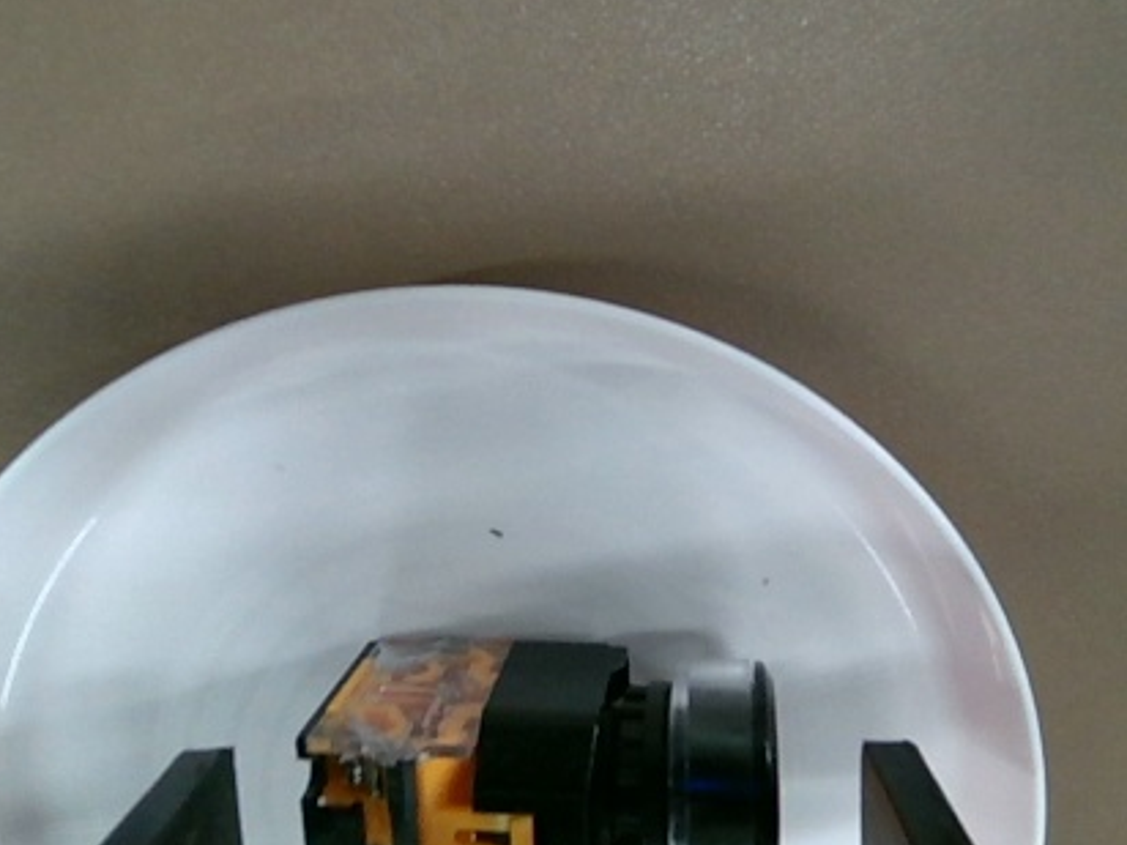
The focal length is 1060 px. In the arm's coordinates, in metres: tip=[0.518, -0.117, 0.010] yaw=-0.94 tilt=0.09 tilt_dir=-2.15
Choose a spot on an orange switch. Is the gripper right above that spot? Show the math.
Orange switch: at (545, 778)
Spot straight below the gripper: (548, 764)
Offset right in the image ≈ 0.001 m
Offset up in the image ≈ 0.008 m
Image right, in the arm's axes = (cos(yaw), sin(yaw)) = (cos(-0.94), sin(-0.94)) = (0.590, -0.808)
Image up, in the arm's axes = (-sin(yaw), cos(yaw)) = (0.808, 0.590)
Move = offset right × image right + offset up × image up = 0.001 × (0.590, -0.808) + 0.008 × (0.808, 0.590) = (0.007, 0.004) m
New position = tip + move = (0.518, -0.117) + (0.007, 0.004) = (0.525, -0.113) m
Distance to move = √(0.007² + 0.004²) = 0.008 m
Lined up (within 0.02 m)? 0.008 < 0.02, so yes
